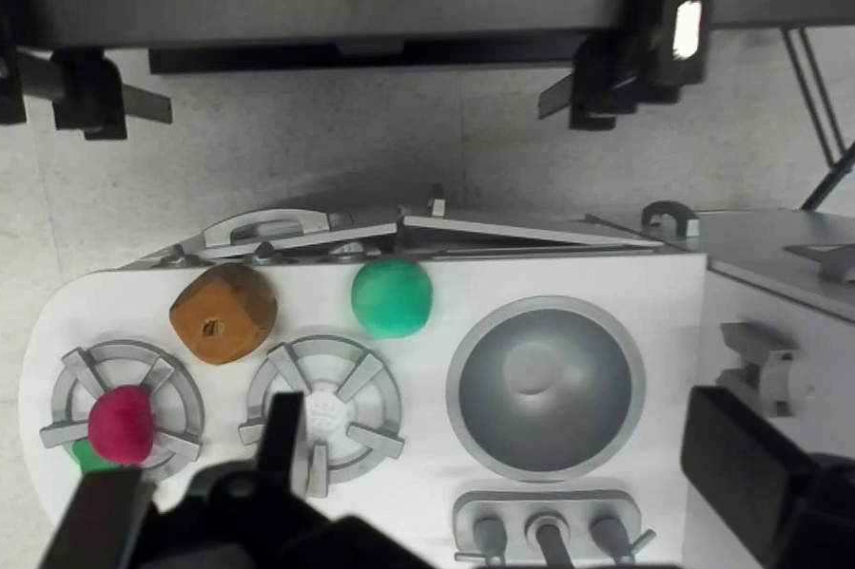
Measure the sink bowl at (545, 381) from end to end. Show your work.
Actual size ≈ 15.8 cm
Endpoints: (446, 388), (644, 388)
Size in the image = 644 − 446 = 198 px
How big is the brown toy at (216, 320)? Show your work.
Actual size ≈ 8.1 cm
Endpoints: (186, 346), (265, 280)
Size in the image = √((265 − 186)² + (346 − 280)²) = 103 px
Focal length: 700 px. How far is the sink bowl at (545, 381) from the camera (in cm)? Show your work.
Depth = focal length × actual size ÷ size in the image = 700 × 15.8 ÷ 198 = 55.9 cm
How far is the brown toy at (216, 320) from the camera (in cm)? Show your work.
Depth = focal length × actual size ÷ size in the image = 700 × 8.1 ÷ 103 = 55.0 cm
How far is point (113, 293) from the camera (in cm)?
58.3
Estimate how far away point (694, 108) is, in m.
0.93
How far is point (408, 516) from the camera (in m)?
0.62
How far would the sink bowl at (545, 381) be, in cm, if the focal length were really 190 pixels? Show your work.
Depth = focal length × actual size ÷ size in the image = 190 × 15.8 ÷ 198 = 15.2 cm
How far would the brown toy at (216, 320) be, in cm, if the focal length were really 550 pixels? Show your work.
Depth = focal length × actual size ÷ size in the image = 550 × 8.1 ÷ 103 = 43.3 cm
